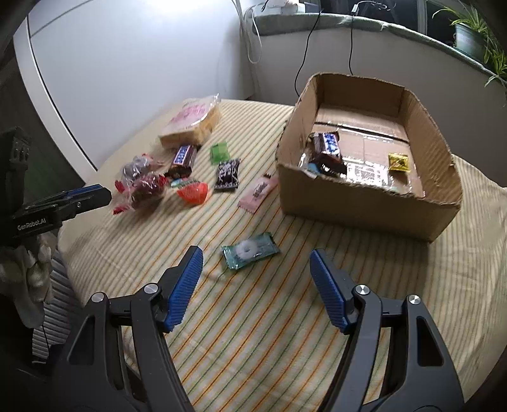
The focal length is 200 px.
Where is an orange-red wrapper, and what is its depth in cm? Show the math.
Pixel: (193, 191)
Endpoints: (180, 197), (208, 191)
Size in the image = sqrt((208 - 180)**2 + (197 - 191)**2) = 29 px
Physical size ~ 3.2 cm
Depth = focal length * physical size / size in the image = 200 * 3.2 / 29 = 22.1 cm
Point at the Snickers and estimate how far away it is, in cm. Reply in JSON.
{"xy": [328, 147], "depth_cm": 19.3}
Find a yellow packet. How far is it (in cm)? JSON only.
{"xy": [399, 162], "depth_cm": 18.3}
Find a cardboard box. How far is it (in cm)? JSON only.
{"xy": [364, 202], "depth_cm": 12.5}
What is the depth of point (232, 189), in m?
0.218
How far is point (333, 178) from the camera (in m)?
0.121
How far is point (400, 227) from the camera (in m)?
0.128
